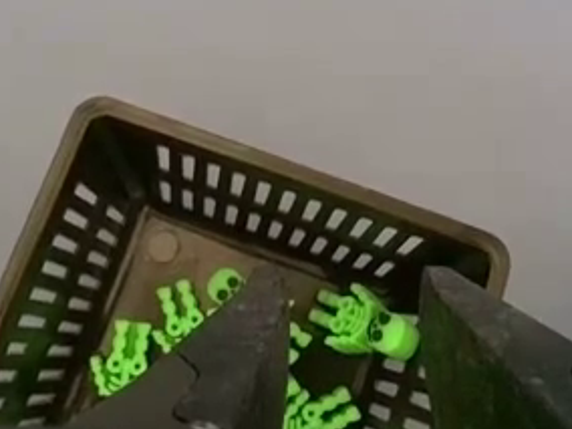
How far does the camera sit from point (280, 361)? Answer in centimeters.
9.1 centimeters.

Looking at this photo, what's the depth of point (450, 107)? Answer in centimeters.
22.1 centimeters.

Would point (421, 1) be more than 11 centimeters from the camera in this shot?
Yep.

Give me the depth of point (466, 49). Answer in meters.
0.225 meters.

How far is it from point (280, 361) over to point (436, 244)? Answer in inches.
3.3 inches.

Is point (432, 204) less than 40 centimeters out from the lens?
Yep.

